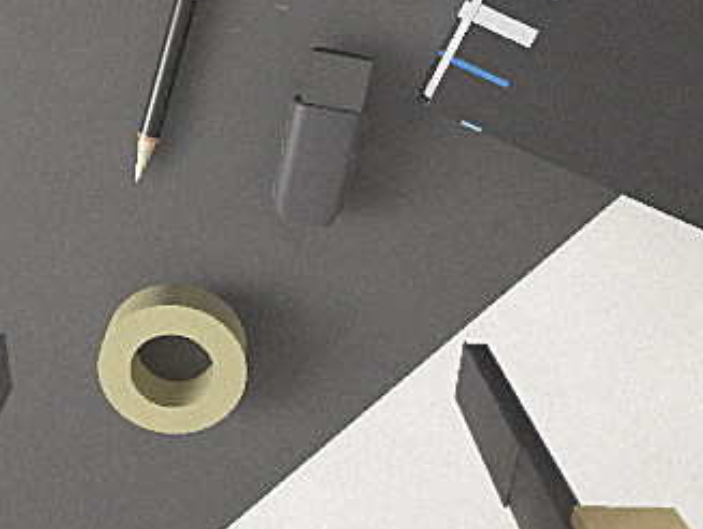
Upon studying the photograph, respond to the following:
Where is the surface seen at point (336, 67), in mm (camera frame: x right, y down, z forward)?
(-6, -62, 243)

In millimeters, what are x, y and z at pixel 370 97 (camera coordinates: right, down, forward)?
(6, -57, 264)

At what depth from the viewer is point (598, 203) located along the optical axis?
0.953ft

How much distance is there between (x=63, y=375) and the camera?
0.952ft

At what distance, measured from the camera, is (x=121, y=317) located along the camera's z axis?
26.7 centimetres

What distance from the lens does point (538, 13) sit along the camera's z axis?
243 mm

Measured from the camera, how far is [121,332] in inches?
10.44

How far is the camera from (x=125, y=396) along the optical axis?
27.6cm

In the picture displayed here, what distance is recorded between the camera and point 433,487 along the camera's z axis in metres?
0.335

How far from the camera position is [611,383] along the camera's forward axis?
324mm
